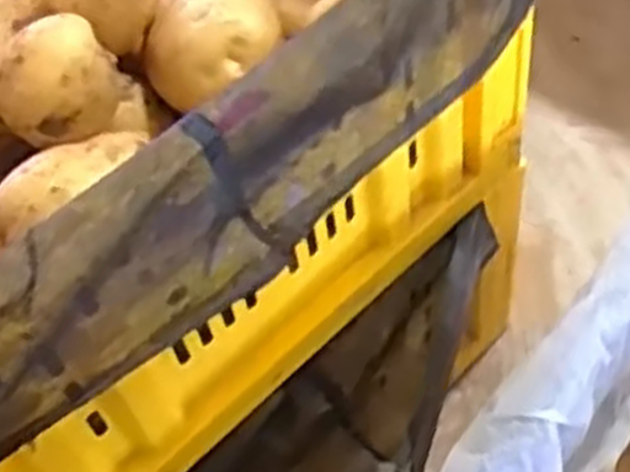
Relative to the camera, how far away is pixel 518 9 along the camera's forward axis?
0.469m

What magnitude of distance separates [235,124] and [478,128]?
209 mm

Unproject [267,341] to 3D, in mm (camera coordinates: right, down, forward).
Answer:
(-25, 58, 539)

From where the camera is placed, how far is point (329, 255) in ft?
1.775

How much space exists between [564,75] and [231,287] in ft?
2.031

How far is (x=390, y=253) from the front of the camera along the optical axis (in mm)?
571

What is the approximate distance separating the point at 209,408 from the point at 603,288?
8.60 inches

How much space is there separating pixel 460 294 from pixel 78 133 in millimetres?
232

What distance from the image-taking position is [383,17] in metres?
0.419

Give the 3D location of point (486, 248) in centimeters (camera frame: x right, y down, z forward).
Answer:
(10.4, 0.8, 57.5)

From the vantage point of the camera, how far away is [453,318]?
21.75 inches

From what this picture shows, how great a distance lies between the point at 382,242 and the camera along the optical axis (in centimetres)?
56.2

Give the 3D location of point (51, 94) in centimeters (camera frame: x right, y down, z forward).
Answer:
(-12.5, -6.8, 46.9)

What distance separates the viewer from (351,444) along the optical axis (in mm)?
621

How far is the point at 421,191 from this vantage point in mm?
576

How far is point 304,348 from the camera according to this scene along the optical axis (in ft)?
1.828
